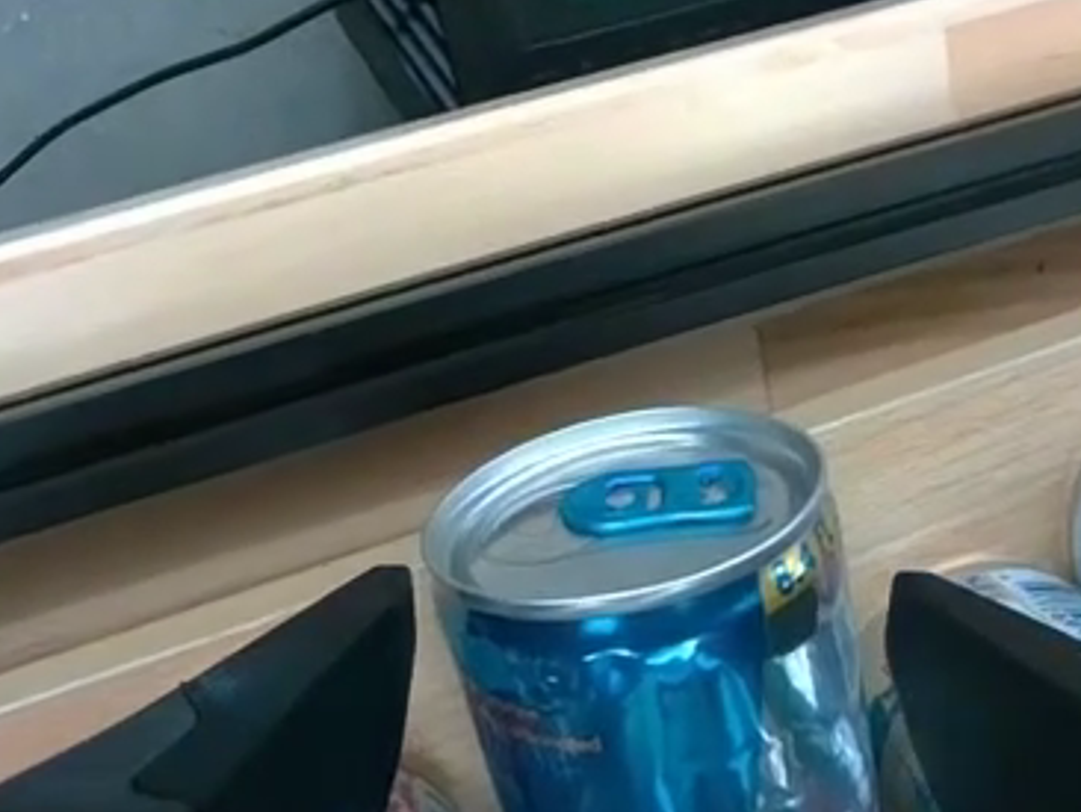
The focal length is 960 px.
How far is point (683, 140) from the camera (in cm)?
17.3
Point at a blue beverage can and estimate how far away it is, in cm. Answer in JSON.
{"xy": [645, 701], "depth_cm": 10.3}
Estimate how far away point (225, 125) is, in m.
0.868
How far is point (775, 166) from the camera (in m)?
0.176
